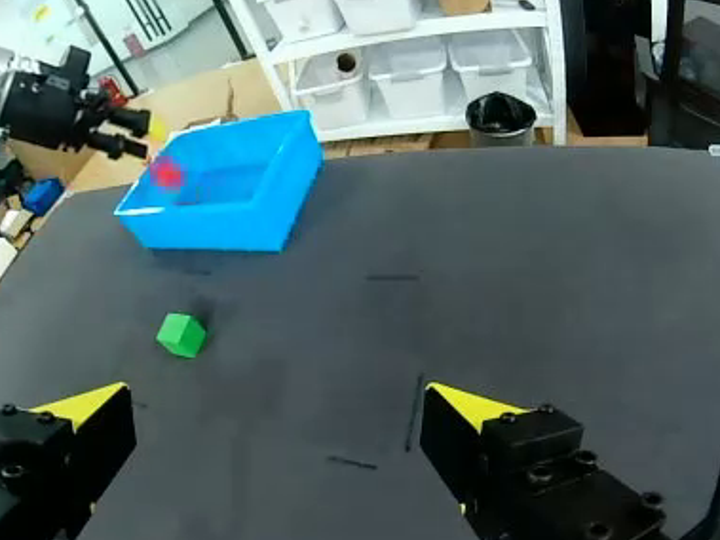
**If I'm looking through this camera, how far away is the blue box at 244,215?**
14.5 inches

**How far is the spot at pixel 304,523 to the blue box at 244,215?**
10.8 inches

**quick q: the green cube at 183,333 farther from cam than the spot at pixel 278,67? Yes or no?**
no

**whats closer to the camera the spot at pixel 394,156 or the spot at pixel 318,480**
the spot at pixel 318,480

**Work out how far the spot at pixel 141,485 is from the camera's viewpoint.**
10.7 inches

